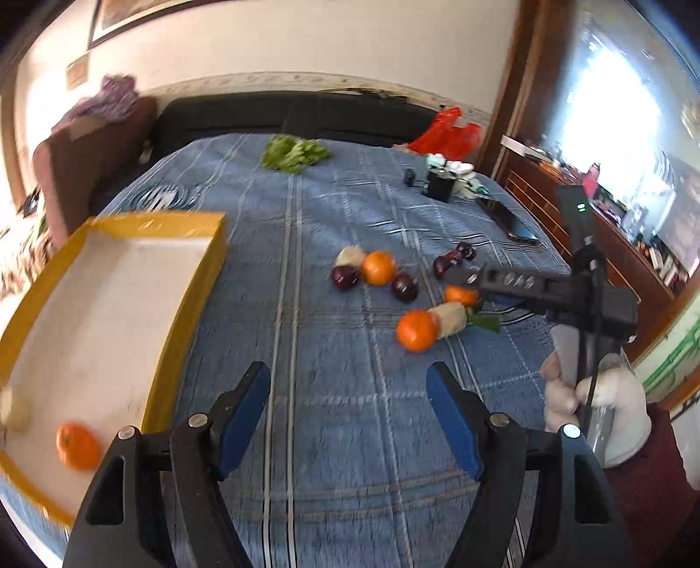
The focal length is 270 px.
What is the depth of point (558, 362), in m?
0.15
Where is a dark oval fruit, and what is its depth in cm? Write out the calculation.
Pixel: (346, 277)
Edges: (330, 277), (359, 277)
Span in pixels = 359 − 330 = 29 px
Physical span ≈ 2.7 cm
Distance = focal length × physical span ÷ span in pixels = 270 × 2.7 ÷ 29 = 25.1 cm
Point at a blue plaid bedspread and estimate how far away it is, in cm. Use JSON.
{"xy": [348, 474], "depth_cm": 14.3}
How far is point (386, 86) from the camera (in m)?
1.30
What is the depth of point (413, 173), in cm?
47.8
